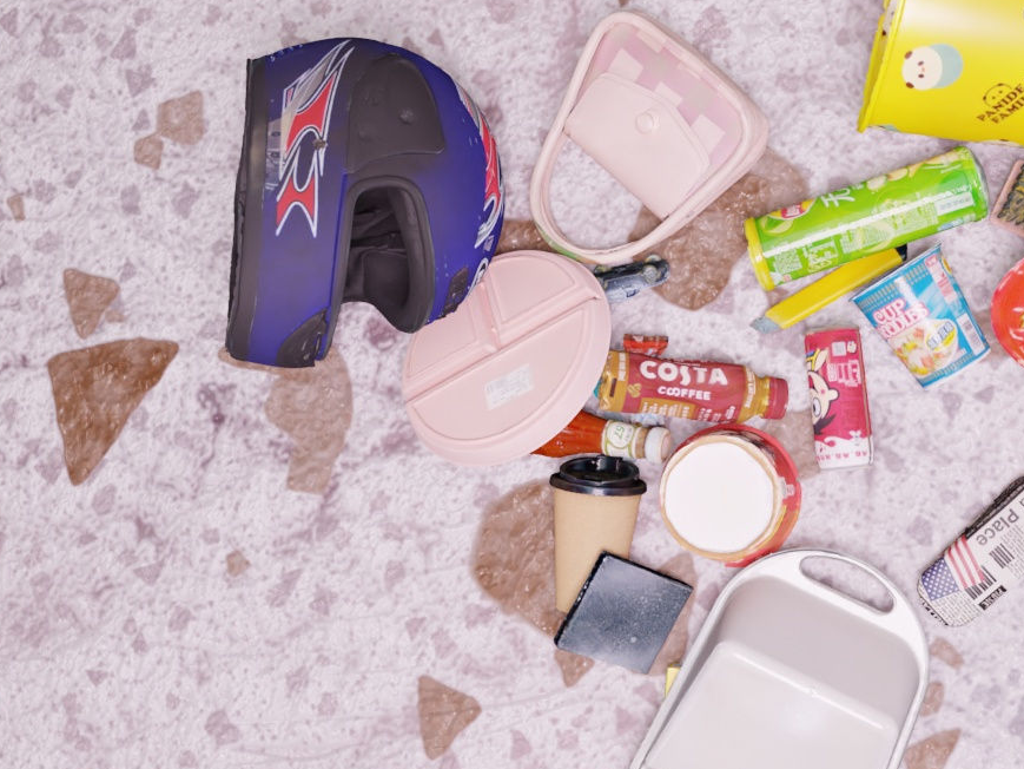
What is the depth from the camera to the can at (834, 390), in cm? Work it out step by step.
Edges: (831, 328), (846, 467)
Physical size across the view ≈ 13.0 cm
Size in the image = sqrt((846 - 831)^2 + (467 - 328)^2) = 140 px
Focal length ≈ 1080 px
Distance from the camera = focal length * physical size / size in the image = 1080 * 13.0 / 140 = 100.3 cm
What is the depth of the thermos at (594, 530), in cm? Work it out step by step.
Edges: (562, 463), (568, 612)
Physical size across the view ≈ 14.1 cm
Size in the image = sqrt((568 - 562)^2 + (612 - 463)^2) = 149 px
Distance from the camera = focal length * physical size / size in the image = 1080 * 14.1 / 149 = 102.2 cm
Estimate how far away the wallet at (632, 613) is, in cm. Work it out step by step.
Edges: (647, 567), (597, 661)
Physical size across the view ≈ 9.9 cm
Size in the image = sqrt((647 - 597)^2 + (661 - 567)^2) = 106 px
Distance from the camera = focal length * physical size / size in the image = 1080 * 9.9 / 106 = 100.9 cm
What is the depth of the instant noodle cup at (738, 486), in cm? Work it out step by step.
Edges: (658, 493), (801, 493)
Physical size across the view ≈ 13.1 cm
Size in the image = 801 - 658 = 143 px
Distance from the camera = focal length * physical size / size in the image = 1080 * 13.1 / 143 = 98.9 cm
